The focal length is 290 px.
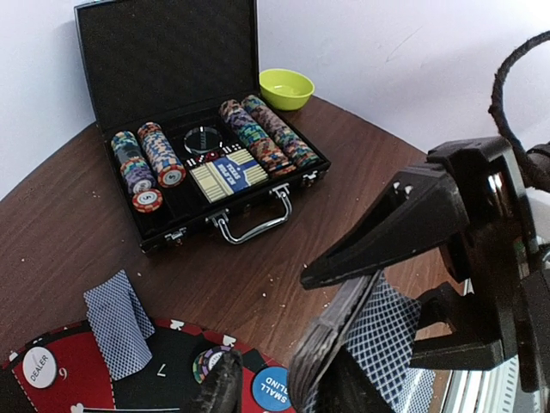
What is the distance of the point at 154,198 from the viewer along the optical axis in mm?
343

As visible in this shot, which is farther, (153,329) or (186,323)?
(186,323)

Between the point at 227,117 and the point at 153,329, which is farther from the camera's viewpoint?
the point at 227,117

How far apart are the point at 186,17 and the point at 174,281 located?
0.39m

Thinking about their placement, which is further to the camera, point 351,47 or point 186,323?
point 351,47

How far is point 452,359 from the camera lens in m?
0.10

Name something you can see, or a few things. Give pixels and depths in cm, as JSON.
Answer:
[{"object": "pack", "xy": [382, 331], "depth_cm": 11.0}]

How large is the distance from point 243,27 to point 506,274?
512 mm

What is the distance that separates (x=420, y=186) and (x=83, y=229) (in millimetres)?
389

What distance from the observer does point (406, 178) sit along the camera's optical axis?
121 millimetres

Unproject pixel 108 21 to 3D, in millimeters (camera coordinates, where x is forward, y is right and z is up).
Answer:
(291, -245, 271)

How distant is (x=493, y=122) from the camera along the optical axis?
19.23 inches

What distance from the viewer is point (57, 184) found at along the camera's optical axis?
350 mm

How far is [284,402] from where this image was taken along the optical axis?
10.06 inches

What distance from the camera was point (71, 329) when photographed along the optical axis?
0.811ft

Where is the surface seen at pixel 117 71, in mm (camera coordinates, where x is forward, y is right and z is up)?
(342, -244, 210)

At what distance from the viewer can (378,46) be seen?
0.52 meters

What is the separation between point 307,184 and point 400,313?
0.32 metres
